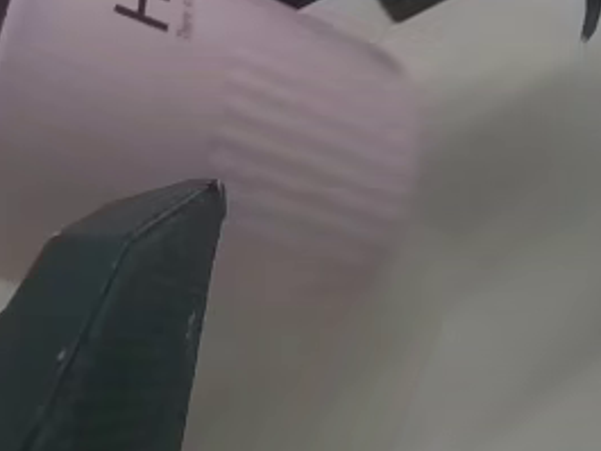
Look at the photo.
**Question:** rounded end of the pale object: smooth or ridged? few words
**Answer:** ridged, with parallel lines

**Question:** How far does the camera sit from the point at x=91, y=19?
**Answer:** 173 millimeters

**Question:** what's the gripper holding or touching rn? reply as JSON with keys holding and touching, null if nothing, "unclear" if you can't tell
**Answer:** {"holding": null, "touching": "unclear"}

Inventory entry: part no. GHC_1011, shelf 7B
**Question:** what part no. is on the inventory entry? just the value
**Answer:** GHC_1011

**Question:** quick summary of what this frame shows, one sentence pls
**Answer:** A blurry close-up of a dark gripper fingertip in front of a pale pinkish object with dark lettering and a ridged, rounded end, against a light grey surface.

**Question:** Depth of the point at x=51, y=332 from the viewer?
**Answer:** 69 millimeters

